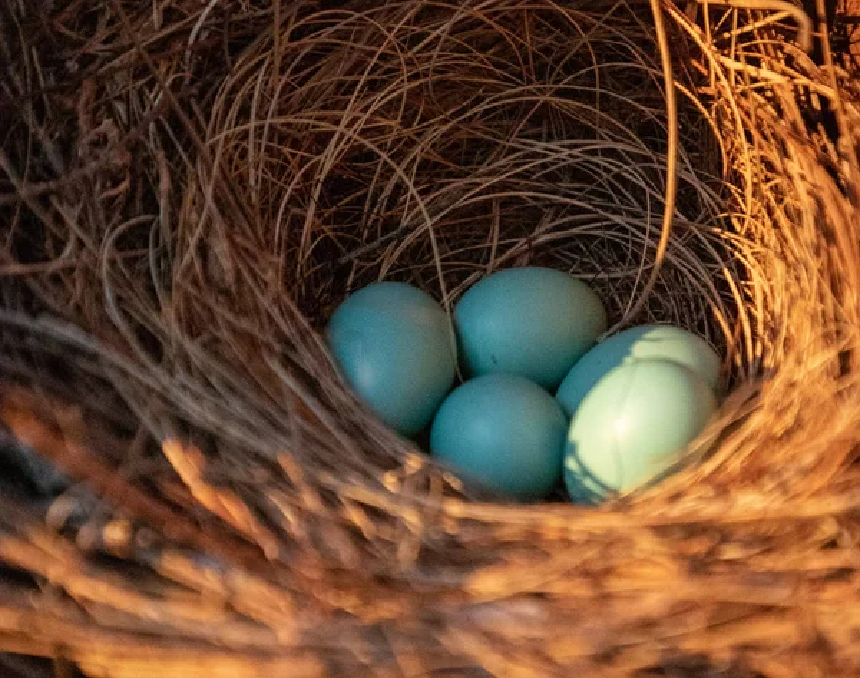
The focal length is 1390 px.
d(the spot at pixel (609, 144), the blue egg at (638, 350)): 4 cm
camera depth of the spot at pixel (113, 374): 16 cm
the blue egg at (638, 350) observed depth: 18 cm
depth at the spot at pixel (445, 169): 21 cm
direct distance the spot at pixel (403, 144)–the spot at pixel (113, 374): 6 cm
